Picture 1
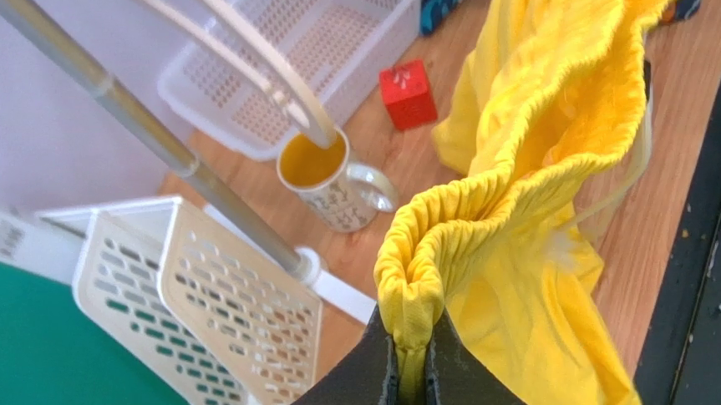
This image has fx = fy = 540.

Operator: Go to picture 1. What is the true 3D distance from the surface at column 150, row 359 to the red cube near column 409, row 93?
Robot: 16.6 inches.
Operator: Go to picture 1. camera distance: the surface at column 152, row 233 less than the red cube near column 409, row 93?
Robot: Yes.
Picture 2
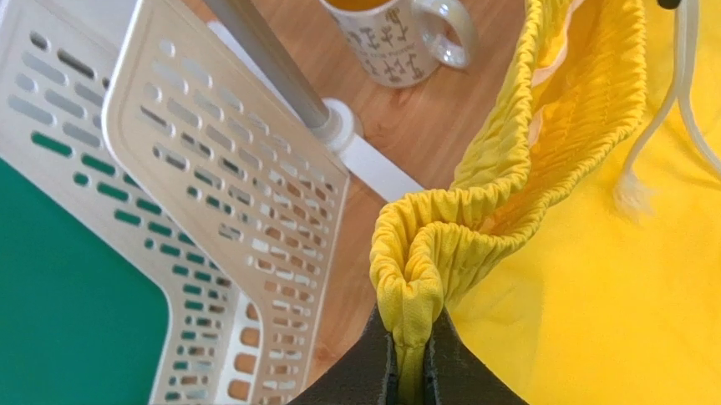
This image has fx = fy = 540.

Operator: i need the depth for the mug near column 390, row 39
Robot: 17.5 inches.
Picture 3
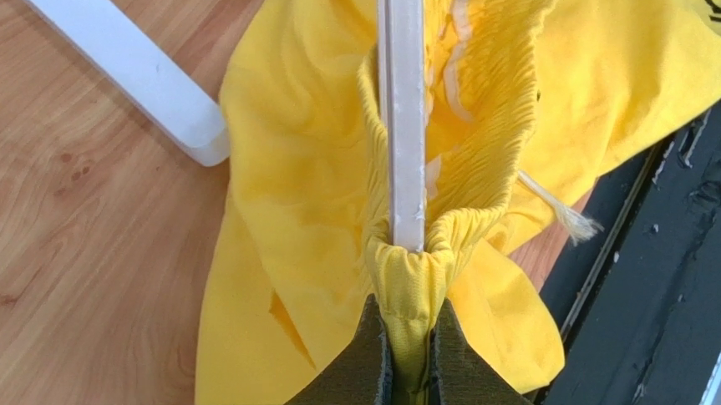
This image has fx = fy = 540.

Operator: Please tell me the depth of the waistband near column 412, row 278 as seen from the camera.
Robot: 4.2 inches.
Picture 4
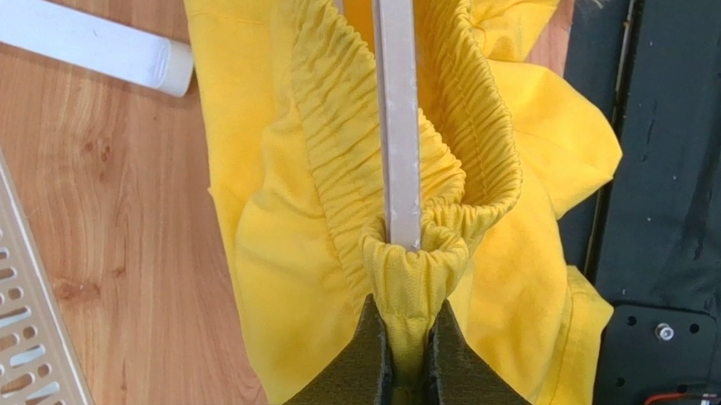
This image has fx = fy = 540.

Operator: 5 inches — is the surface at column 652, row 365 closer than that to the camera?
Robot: No.
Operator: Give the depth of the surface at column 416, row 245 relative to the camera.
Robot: 4.3 inches.
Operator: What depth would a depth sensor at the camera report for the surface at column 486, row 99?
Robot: 5.9 inches.
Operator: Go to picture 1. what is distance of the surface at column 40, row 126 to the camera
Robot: 27.5 inches.
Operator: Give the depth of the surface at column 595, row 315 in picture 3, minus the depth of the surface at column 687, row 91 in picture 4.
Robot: 2.1 inches.
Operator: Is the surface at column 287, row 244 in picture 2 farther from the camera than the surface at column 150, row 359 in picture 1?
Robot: No.
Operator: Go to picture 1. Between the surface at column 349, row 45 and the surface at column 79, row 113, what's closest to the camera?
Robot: The surface at column 79, row 113.
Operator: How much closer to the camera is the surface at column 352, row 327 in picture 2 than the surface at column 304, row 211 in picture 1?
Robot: 10.7 inches.
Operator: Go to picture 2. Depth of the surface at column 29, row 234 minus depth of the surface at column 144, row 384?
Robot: -4.0 inches.
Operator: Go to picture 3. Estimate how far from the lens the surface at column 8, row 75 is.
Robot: 12.1 inches.
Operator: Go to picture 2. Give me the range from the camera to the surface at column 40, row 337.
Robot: 15.2 inches.
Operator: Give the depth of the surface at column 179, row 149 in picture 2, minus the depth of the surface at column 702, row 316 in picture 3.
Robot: -3.3 inches.
